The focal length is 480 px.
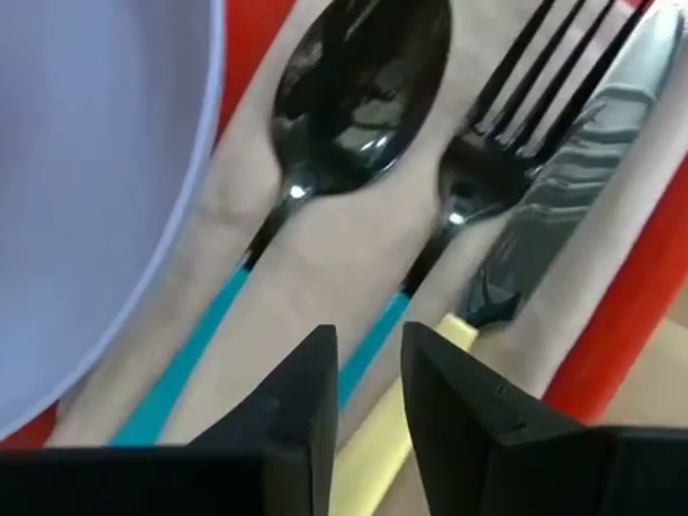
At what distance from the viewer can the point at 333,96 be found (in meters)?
0.133

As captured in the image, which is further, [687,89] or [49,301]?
[49,301]

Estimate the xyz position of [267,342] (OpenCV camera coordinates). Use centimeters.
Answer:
(-2.3, 2.6, 14.4)

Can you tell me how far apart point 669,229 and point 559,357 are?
4.3cm

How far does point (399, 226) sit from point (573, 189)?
0.047 meters

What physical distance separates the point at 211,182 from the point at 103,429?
0.084 m

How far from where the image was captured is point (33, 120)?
0.159 meters

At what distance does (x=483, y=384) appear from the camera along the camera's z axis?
7.4 centimetres

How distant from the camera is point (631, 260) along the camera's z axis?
0.126 metres

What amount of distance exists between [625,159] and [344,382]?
0.096 metres

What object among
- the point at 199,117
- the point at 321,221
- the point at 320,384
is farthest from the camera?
the point at 321,221

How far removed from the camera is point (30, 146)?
15.9 cm

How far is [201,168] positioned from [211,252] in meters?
0.032

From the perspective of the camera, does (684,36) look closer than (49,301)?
Yes

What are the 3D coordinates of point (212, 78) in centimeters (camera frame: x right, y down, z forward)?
(-3.3, -4.5, 11.9)

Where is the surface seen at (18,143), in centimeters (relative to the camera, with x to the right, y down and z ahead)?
(-11.3, -4.0, 15.9)

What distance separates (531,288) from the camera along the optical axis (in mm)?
130

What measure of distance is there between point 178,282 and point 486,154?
9.8 cm

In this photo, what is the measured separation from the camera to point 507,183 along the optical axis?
0.135m

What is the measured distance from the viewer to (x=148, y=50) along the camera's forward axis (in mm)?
154

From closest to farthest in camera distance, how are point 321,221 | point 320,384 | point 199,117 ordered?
point 320,384
point 199,117
point 321,221

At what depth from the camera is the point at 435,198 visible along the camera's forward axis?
0.457ft

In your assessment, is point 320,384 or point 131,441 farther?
point 131,441
